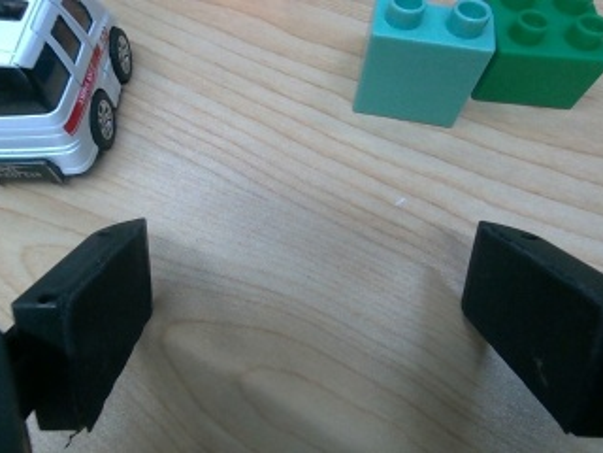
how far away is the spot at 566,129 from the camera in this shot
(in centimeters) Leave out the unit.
13.5

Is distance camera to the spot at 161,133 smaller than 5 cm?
no

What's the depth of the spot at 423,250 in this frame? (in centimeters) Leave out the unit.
11.2

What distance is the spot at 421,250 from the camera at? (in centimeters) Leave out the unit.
11.2

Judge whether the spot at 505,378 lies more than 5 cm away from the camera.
yes

